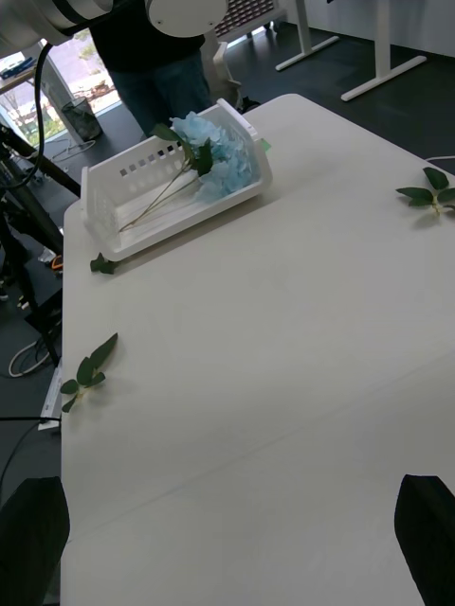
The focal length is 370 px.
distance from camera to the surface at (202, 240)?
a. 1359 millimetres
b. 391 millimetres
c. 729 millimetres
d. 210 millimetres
c
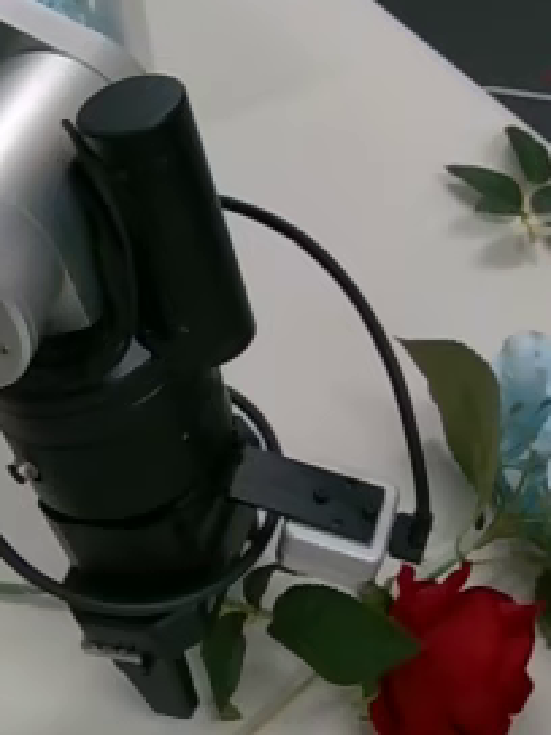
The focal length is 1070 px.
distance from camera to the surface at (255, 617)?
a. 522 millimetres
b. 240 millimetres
a
